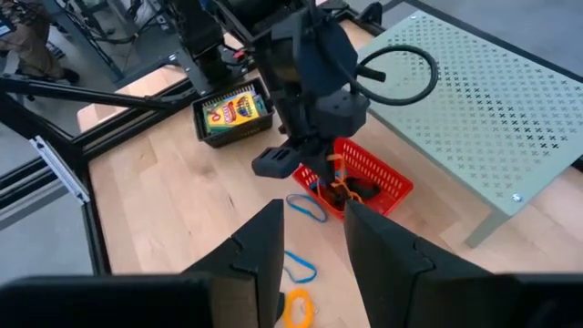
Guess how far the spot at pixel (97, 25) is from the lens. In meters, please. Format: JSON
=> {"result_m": 2.2}
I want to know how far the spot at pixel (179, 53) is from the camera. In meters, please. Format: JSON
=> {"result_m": 0.8}
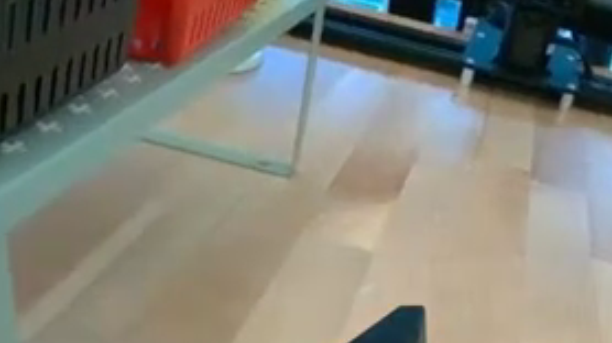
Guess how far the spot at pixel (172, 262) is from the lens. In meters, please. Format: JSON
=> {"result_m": 0.4}
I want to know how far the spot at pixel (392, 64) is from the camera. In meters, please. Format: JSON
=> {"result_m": 0.8}
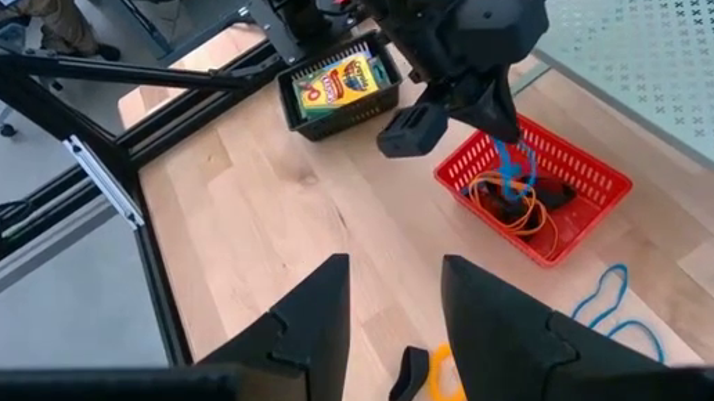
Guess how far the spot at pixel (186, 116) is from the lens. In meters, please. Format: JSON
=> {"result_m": 0.7}
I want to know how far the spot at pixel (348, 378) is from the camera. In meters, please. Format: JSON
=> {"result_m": 0.5}
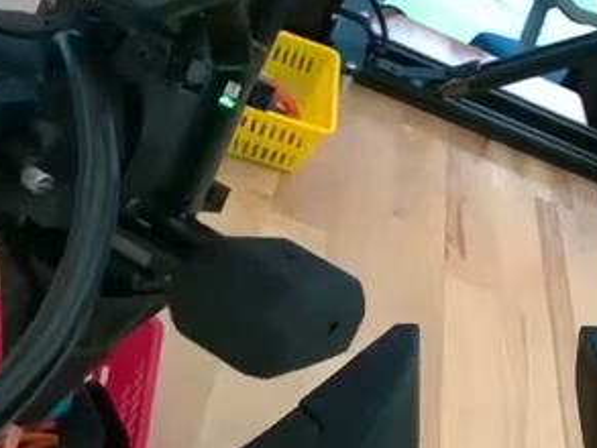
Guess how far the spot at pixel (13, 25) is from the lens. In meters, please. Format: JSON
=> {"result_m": 0.2}
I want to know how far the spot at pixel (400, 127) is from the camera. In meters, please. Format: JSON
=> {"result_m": 0.6}
